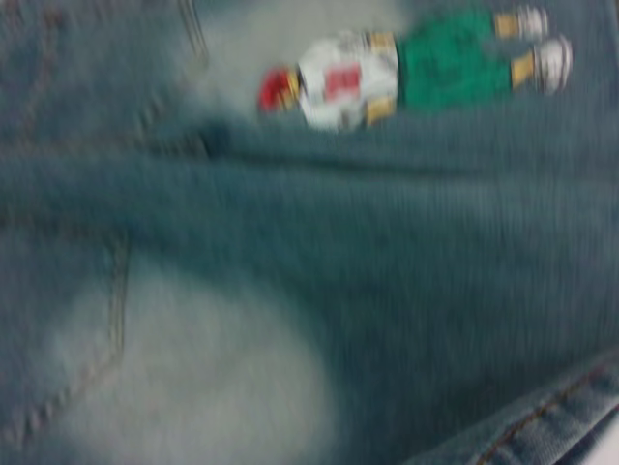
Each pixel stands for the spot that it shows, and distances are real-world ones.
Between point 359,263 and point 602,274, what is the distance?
10.0 cm

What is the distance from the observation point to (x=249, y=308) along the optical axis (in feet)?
0.93

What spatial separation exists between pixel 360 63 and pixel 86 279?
19.3 centimetres

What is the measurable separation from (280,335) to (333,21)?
0.19 m

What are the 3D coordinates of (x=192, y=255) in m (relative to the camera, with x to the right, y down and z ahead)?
(-0.064, 0.011, 0.305)

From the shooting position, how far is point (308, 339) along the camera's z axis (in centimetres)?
26.7

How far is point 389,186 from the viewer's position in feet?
0.86

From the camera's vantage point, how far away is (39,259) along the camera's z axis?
34.1 centimetres

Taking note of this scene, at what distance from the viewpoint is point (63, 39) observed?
0.43m

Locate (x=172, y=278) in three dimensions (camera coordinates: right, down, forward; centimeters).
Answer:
(-7.5, 2.3, 30.5)

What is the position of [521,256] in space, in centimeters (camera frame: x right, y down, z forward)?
(8.6, 0.9, 24.6)

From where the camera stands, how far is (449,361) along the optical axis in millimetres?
243

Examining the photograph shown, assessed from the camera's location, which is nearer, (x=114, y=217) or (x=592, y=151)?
(x=592, y=151)

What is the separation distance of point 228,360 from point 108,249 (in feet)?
0.34

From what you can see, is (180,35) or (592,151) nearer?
(592,151)

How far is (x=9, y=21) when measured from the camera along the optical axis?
0.46m

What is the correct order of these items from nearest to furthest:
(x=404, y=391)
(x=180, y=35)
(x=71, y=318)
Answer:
(x=404, y=391)
(x=71, y=318)
(x=180, y=35)

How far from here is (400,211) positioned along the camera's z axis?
261 mm

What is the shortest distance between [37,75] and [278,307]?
27.2 cm

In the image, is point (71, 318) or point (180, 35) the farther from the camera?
point (180, 35)

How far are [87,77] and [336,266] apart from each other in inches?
9.45

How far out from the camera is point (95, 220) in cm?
33.6

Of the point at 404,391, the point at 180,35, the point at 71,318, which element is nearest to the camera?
the point at 404,391
